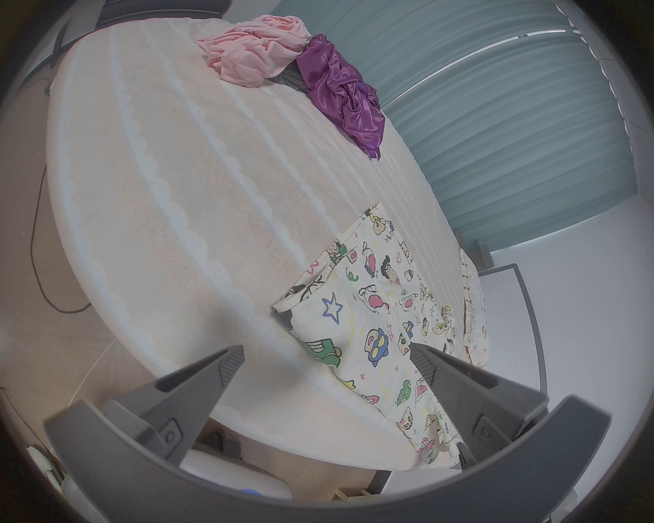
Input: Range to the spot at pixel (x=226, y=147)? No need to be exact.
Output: 6 in
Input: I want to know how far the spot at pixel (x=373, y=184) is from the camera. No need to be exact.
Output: 15 in
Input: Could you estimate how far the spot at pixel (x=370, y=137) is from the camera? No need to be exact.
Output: 14 in
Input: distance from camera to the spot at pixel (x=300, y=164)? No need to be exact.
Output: 9 in
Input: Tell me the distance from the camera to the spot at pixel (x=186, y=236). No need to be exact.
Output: 5 in
